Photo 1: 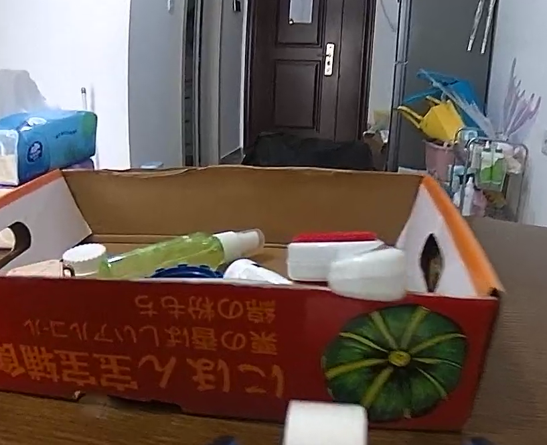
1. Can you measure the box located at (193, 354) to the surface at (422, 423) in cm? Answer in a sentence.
Taking depth into account, the box located at (193, 354) and the surface at (422, 423) are 10.6 cm apart.
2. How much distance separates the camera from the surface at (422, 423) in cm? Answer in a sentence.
From the lens, the surface at (422, 423) is about 20.3 cm away.
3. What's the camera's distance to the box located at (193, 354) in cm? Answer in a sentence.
Relative to the camera, the box located at (193, 354) sits at a depth of 20.6 cm.
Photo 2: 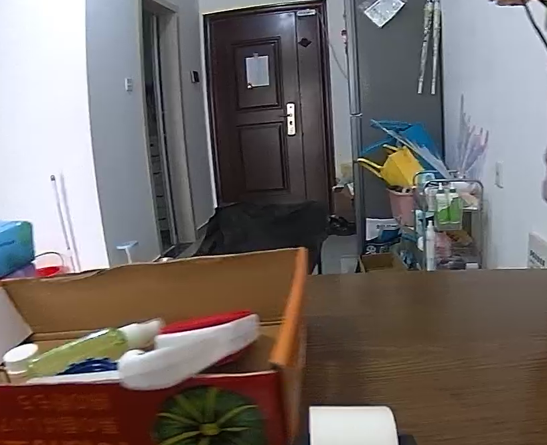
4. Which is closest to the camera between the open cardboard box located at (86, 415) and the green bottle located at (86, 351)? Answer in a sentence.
In the depth comparison of the open cardboard box located at (86, 415) and the green bottle located at (86, 351), the closer one is the open cardboard box.
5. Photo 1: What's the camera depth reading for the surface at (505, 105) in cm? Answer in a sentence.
Looking through the camera, the surface at (505, 105) is about 224.6 cm away.
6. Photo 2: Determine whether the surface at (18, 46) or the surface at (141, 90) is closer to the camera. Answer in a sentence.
When the surface at (18, 46) and the surface at (141, 90) are compared by distance to the camera, the closer is the surface at (18, 46).
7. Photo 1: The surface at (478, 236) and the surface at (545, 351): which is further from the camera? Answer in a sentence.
In terms of distance to the camera, between the surface at (478, 236) and the surface at (545, 351) the larger belongs to the surface at (478, 236).
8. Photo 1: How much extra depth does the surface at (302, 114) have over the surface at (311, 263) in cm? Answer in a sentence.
The camera's distance to the surface at (302, 114) is greater than its distance to the surface at (311, 263) by 447.2 cm.
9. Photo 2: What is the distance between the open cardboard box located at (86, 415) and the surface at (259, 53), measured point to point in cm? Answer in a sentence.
The distance separating the open cardboard box located at (86, 415) and the surface at (259, 53) is roughly 477.5 cm.
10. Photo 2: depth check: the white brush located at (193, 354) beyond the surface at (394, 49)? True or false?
False.
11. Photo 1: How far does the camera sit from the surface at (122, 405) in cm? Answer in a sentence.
Measured from the camera, the surface at (122, 405) is 22.8 cm away.
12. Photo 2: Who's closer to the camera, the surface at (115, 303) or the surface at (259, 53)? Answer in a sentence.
Between the surface at (115, 303) and the surface at (259, 53), the one that comes first in depth is the surface at (115, 303).
